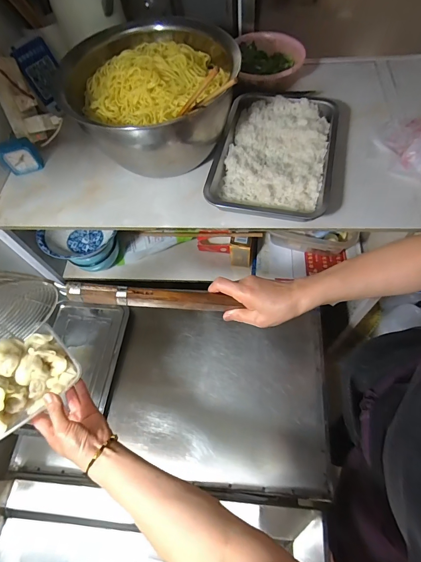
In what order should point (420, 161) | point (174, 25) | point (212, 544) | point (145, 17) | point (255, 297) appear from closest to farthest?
1. point (212, 544)
2. point (255, 297)
3. point (420, 161)
4. point (174, 25)
5. point (145, 17)

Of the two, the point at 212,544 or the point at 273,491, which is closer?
the point at 212,544

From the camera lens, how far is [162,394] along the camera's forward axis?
0.689 m

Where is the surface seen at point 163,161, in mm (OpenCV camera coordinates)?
(-82, -209, 565)

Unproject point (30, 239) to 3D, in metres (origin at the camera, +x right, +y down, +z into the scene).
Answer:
(-0.382, -0.088, 0.697)

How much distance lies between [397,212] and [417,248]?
6.83 inches

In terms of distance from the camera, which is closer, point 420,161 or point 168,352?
point 420,161

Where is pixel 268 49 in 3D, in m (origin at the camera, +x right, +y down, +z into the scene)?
(0.139, -0.553, 0.755)

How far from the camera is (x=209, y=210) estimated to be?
1.907 feet

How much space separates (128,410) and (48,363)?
0.845 feet

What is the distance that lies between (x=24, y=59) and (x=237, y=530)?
859 millimetres

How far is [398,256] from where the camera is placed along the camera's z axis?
406 millimetres

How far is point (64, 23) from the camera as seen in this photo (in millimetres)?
653

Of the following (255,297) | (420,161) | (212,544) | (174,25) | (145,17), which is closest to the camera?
(212,544)

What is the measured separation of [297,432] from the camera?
636mm

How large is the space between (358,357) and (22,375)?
0.517 m

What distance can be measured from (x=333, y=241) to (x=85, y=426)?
0.561 m

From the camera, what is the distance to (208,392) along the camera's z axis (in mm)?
684

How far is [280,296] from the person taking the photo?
0.419m

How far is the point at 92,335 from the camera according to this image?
0.756 m

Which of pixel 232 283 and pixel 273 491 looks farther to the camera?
pixel 273 491

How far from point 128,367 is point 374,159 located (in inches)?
26.15

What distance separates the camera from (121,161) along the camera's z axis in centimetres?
58.0
